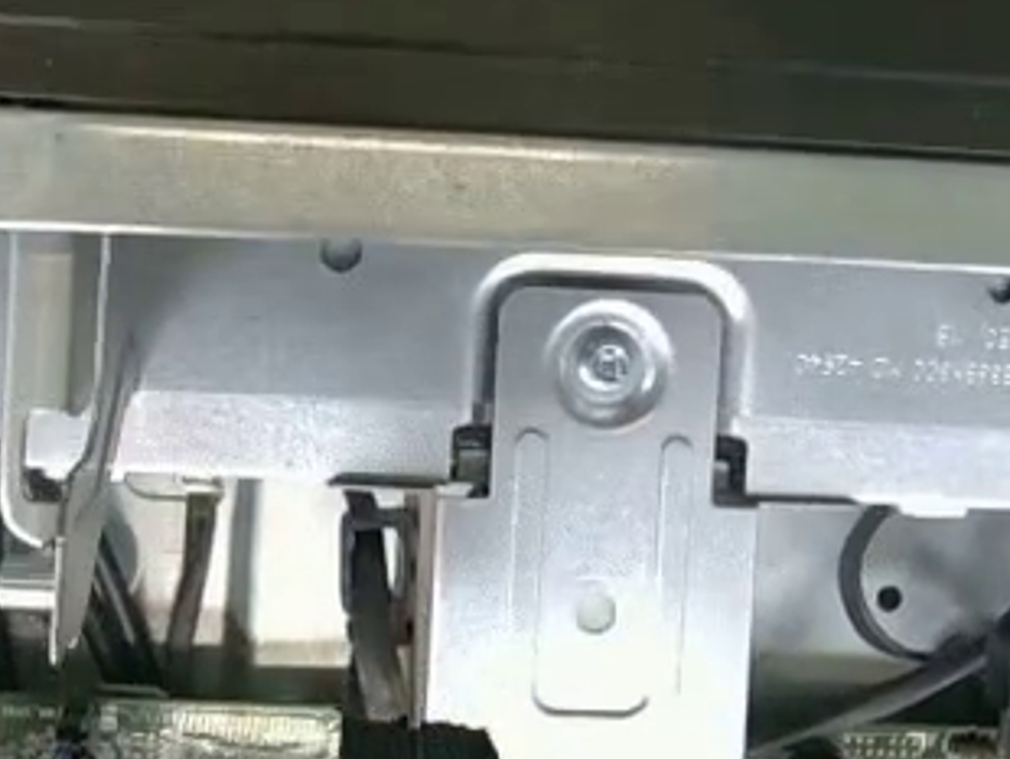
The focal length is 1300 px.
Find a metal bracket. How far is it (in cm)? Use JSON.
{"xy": [591, 587], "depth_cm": 19.5}
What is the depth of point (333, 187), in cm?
12.3
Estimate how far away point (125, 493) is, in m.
0.29
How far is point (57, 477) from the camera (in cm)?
13.7
